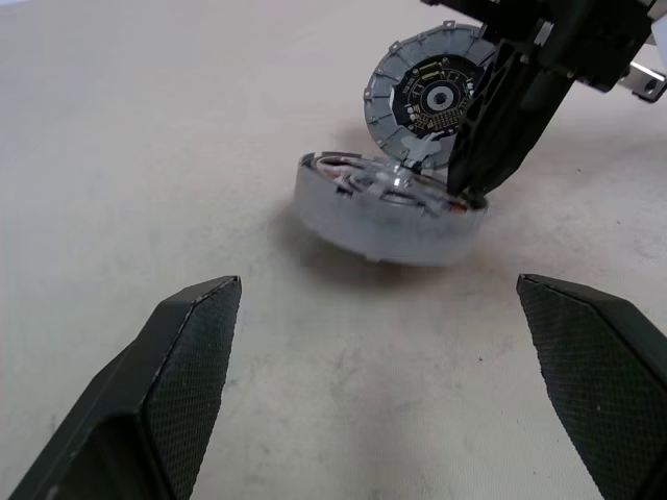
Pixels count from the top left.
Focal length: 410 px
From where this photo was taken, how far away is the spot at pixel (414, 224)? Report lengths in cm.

It's 16.9 cm away.

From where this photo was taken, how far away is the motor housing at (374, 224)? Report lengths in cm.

It's 16.9 cm away.

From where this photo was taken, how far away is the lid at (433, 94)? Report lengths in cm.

It's 21.1 cm away.

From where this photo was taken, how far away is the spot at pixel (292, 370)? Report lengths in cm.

It's 16.7 cm away.

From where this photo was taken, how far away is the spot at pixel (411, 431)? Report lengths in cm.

It's 15.1 cm away.

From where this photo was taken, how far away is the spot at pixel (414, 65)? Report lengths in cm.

It's 20.8 cm away.

